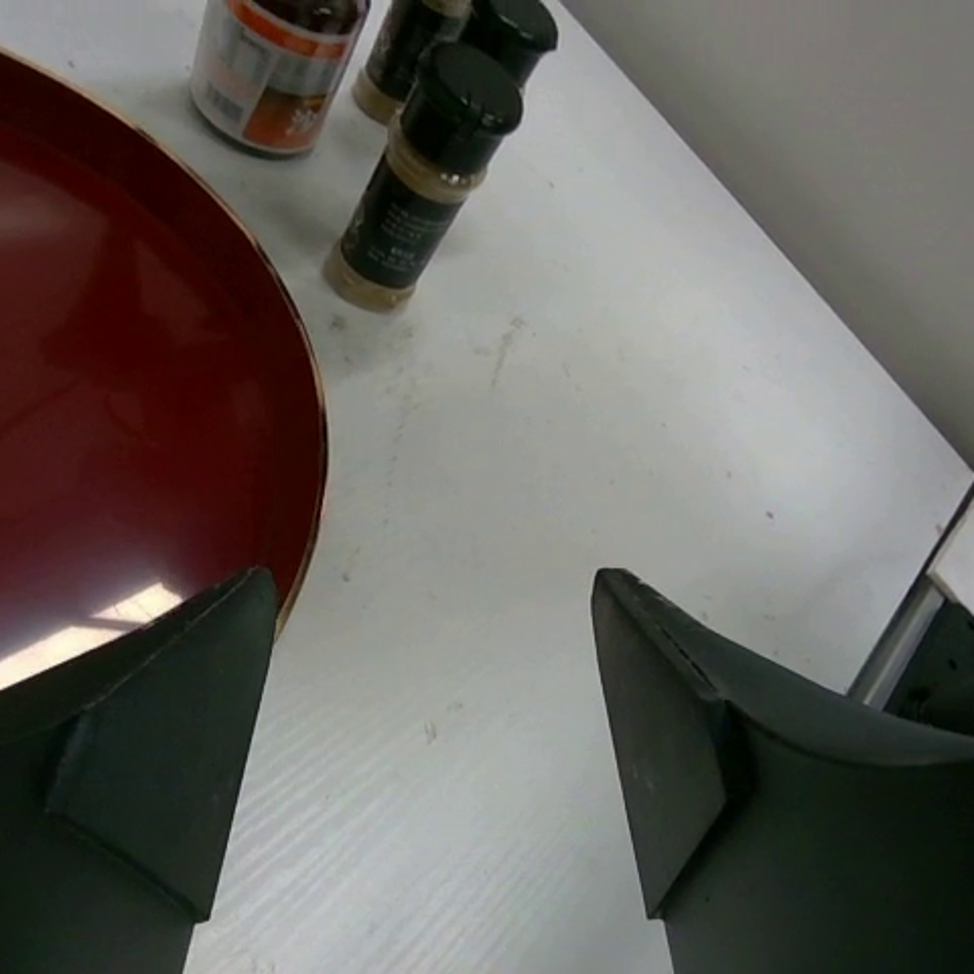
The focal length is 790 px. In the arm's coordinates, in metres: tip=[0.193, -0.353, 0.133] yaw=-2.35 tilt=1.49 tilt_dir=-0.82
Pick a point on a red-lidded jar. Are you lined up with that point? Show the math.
Red-lidded jar: at (270, 55)
Going straight down, the gripper lands at: (257, 752)
Error right in the picture ≈ -0.050 m
Error up in the picture ≈ 0.257 m
Picture right, in the arm's axes = (cos(yaw), sin(yaw)) = (cos(-2.35), sin(-2.35)) = (-0.703, -0.711)
Picture up, in the arm's axes = (-sin(yaw), cos(yaw)) = (0.711, -0.703)
Move = error right · picture right + error up · picture up = -0.050 · (-0.703, -0.711) + 0.257 · (0.711, -0.703) = (0.218, -0.145) m
Goal = tip + move = (0.193, -0.353) + (0.218, -0.145) = (0.411, -0.498) m
Distance to move = √(0.218² + (-0.145)²) = 0.262 m
Lined up (within 0.02 m)? 0.262 ≥ 0.02, so no
